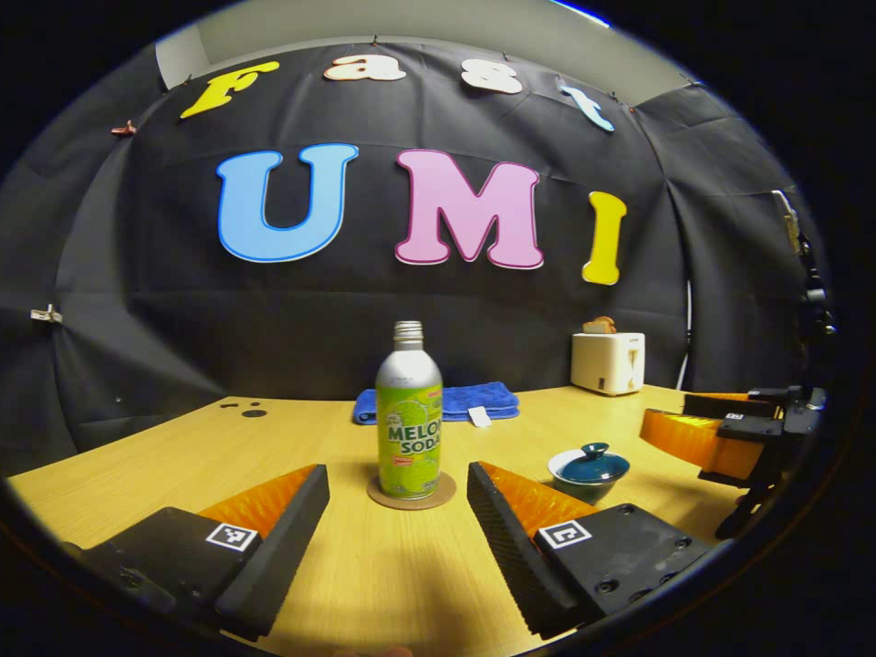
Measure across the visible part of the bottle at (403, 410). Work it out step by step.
True size ≈ 5.8 cm
Opposite edges: (377, 410), (442, 410)
Size in pixels = 442 - 377 = 65 px
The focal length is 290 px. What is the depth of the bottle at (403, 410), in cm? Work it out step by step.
Depth = focal length × true size / size in pixels = 290 × 5.8 / 65 = 25.9 cm
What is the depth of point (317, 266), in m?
0.590
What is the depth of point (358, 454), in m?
0.368
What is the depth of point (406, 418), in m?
0.241
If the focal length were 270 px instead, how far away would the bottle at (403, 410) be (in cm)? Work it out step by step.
Depth = focal length × true size / size in pixels = 270 × 5.8 / 65 = 24.1 cm
